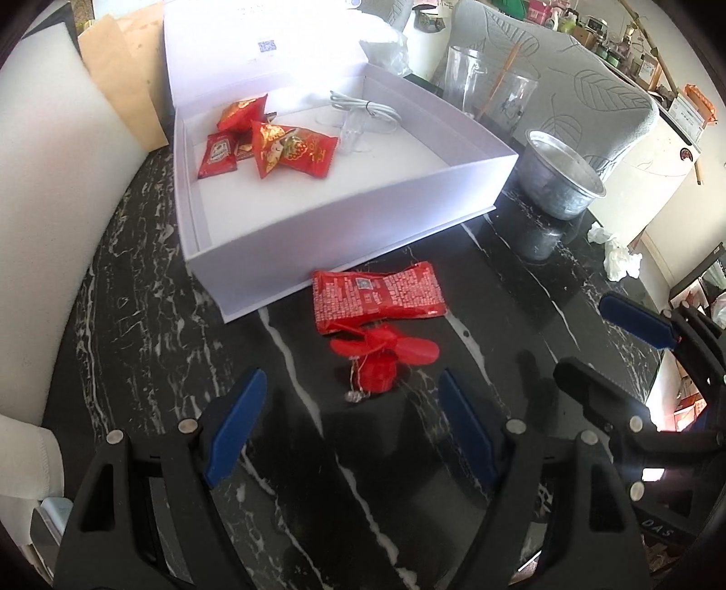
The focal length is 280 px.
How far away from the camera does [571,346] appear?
0.506ft

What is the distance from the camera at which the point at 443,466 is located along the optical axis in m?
0.120

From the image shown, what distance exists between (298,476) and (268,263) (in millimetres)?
108

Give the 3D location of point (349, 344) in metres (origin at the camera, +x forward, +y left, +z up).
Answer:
(0.126, 0.002, -0.024)

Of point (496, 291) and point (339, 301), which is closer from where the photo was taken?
point (339, 301)

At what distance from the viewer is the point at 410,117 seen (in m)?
0.241

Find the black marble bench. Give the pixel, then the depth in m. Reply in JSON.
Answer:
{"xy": [135, 317], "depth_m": 0.148}

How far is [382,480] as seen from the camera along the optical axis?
0.116 metres

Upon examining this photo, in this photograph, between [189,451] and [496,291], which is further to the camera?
[496,291]

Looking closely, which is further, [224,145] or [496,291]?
[224,145]

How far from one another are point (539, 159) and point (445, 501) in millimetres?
259

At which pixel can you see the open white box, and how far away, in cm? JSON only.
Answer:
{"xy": [344, 218], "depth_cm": 13.4}

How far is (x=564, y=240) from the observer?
204mm

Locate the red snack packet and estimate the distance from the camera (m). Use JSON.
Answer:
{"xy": [379, 297], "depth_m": 0.154}

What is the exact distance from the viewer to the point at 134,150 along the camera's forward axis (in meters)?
0.214

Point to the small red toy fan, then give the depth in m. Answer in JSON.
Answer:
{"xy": [379, 358], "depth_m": 0.127}

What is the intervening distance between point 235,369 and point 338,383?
0.057 metres

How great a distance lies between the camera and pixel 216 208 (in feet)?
0.626

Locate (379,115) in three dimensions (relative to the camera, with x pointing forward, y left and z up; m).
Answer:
(0.232, -0.025, 0.172)

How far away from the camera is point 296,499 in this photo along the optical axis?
0.357 feet

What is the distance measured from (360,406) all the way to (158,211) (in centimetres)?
22.6
